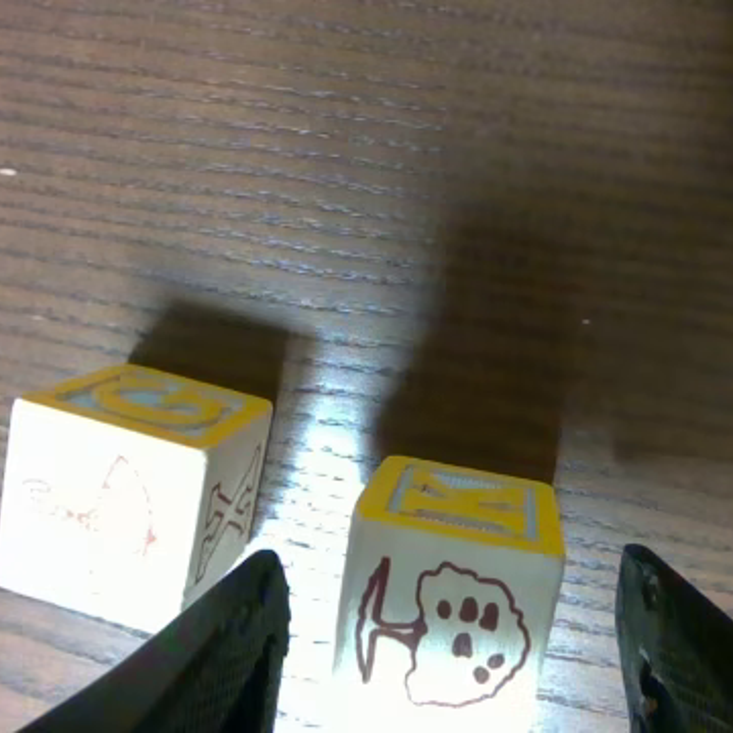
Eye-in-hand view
Input: For the ball-and-A block at (x=453, y=577), what's the left/right correction for the gripper? Measure in mm. Format: JSON Count left as positive.
Output: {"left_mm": -2}
Input: Give the depth of the ball-and-A block at (x=453, y=577) relative to the camera. Measure in mm. Format: JSON
Output: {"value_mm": 89}
